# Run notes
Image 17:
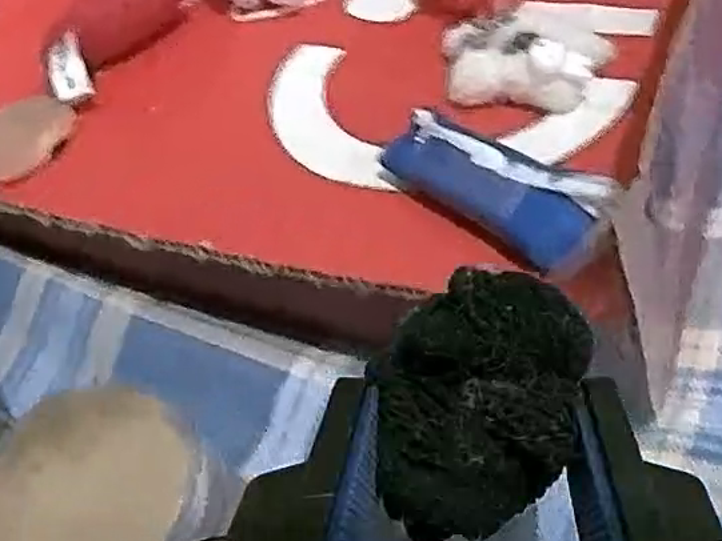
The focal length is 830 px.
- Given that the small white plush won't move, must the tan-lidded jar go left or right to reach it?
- Right.
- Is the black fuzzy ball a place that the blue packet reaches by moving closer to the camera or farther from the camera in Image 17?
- Closer.
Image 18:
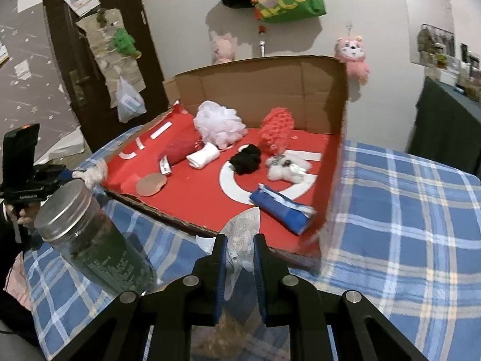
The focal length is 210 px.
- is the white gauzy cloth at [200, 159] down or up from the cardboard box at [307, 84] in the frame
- Down.
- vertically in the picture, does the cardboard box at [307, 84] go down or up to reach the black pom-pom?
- Down.
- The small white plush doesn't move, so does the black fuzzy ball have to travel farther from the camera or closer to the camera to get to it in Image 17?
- Farther.
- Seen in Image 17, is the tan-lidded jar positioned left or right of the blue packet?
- Left.
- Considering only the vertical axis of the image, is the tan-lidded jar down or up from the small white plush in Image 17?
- Down.
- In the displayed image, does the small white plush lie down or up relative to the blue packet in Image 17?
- Up.
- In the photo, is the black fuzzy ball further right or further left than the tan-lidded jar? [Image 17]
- Right.
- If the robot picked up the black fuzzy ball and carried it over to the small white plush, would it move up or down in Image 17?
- Up.
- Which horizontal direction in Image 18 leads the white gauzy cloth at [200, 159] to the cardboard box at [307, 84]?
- Right.
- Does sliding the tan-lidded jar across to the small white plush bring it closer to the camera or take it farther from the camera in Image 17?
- Farther.
